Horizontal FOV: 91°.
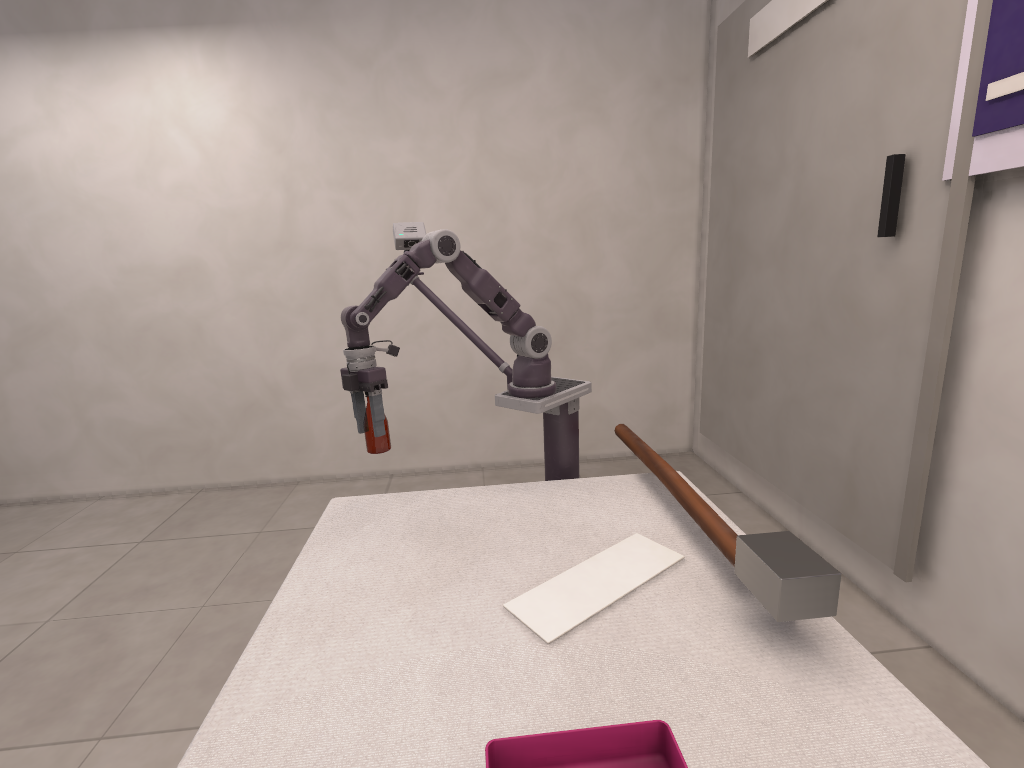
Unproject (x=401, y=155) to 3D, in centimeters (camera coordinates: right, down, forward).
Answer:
(-63.6, -131.5, 290.9)

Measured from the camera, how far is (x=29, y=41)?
2627 mm

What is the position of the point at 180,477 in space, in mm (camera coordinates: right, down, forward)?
(-2112, 596, 3219)

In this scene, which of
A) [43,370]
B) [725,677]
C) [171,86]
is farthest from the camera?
[43,370]

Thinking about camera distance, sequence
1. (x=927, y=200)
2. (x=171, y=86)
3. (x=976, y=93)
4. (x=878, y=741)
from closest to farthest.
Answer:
(x=878, y=741) < (x=976, y=93) < (x=927, y=200) < (x=171, y=86)

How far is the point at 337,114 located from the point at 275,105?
333 millimetres

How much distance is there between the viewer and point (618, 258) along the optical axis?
3154mm

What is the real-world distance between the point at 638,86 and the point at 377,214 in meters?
1.694

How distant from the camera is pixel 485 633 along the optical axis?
0.816 m

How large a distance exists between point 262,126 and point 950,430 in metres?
3.412

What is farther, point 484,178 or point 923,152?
point 484,178

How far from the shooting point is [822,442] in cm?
208.3

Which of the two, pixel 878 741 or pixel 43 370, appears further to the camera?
pixel 43 370

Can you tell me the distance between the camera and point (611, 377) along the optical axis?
332.6 centimetres

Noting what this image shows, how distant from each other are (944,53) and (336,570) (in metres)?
2.131

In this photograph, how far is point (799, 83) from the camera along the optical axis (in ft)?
6.840

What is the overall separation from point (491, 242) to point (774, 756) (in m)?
2.821

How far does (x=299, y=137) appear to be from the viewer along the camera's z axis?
2.841 metres

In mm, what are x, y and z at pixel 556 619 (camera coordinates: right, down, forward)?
(73, 388, 833)

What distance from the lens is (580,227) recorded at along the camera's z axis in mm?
3090

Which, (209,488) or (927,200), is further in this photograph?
(209,488)

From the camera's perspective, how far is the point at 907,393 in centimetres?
166.1

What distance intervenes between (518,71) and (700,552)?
2.828 metres
